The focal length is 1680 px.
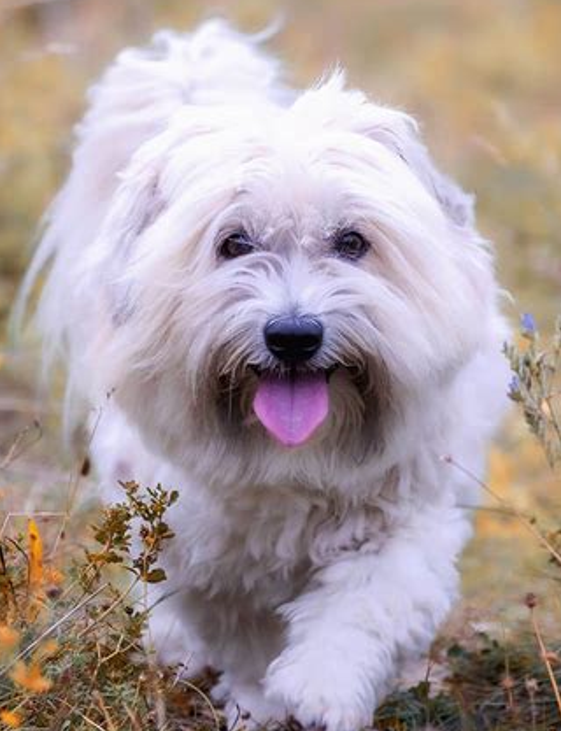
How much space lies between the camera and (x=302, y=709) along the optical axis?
3259 mm

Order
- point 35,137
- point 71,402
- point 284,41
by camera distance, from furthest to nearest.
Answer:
point 284,41, point 35,137, point 71,402

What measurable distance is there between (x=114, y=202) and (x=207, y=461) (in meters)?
0.68

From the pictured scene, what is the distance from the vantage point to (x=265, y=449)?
3547 mm

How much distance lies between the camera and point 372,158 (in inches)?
138

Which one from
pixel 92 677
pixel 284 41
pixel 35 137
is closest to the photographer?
pixel 92 677

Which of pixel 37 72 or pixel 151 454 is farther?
pixel 37 72

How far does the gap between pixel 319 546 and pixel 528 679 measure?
541 mm

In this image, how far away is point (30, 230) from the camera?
6412 mm

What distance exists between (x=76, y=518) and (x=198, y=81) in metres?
1.18

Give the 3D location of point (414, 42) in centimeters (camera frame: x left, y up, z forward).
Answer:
(-107, 257, 1330)

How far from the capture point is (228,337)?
132 inches

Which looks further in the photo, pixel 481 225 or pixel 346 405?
pixel 481 225

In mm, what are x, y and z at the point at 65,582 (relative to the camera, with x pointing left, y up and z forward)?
(452, -458, 3541)

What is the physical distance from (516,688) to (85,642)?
107cm

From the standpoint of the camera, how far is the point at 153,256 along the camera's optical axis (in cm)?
353

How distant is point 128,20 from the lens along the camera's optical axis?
930 centimetres

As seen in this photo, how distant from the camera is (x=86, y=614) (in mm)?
3136

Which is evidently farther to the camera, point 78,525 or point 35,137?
point 35,137

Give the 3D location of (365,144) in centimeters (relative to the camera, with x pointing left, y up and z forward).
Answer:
(-18, 47, 352)

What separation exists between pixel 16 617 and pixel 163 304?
80 centimetres

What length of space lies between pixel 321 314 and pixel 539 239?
148 inches

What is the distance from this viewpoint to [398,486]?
3705 millimetres
